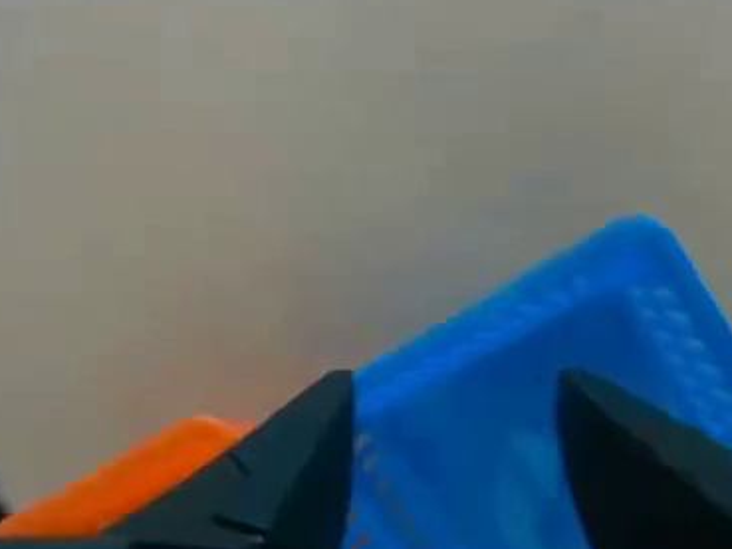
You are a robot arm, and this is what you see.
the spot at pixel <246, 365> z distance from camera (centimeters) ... 23.5
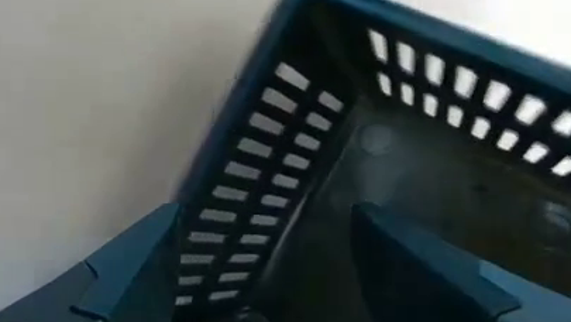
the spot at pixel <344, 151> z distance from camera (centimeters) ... 16.2
